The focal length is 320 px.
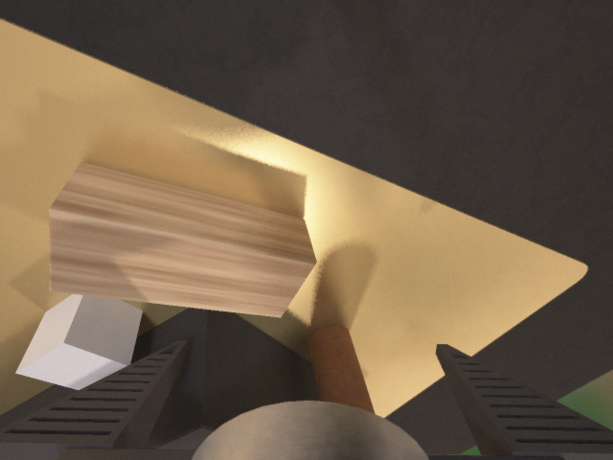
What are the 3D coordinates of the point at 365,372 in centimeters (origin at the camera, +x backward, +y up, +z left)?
(-24.6, -10.9, -4.5)

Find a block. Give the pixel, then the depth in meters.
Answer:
(173, 245), 0.098 meters

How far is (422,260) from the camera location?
0.168 m

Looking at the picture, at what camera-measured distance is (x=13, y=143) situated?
3.76 inches

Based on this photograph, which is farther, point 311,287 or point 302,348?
point 302,348

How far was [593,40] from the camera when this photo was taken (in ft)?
3.350

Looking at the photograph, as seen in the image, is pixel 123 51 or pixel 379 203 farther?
pixel 123 51

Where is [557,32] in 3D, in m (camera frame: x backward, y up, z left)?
(-0.983, 0.603, -0.767)

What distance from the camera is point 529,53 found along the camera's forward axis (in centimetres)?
101.0

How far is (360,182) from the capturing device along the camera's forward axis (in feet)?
0.421

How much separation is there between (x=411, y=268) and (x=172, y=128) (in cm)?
13.1

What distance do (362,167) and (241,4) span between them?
619 mm

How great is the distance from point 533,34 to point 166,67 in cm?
107.8

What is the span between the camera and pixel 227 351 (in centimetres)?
14.6

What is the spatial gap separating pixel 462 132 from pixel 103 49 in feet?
3.691

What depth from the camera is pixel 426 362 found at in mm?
256

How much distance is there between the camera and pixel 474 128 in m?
1.155

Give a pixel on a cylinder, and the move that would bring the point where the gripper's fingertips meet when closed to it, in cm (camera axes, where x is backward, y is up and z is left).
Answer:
(338, 368), offset (-3.8, -2.5, -1.5)

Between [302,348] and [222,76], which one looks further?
[222,76]
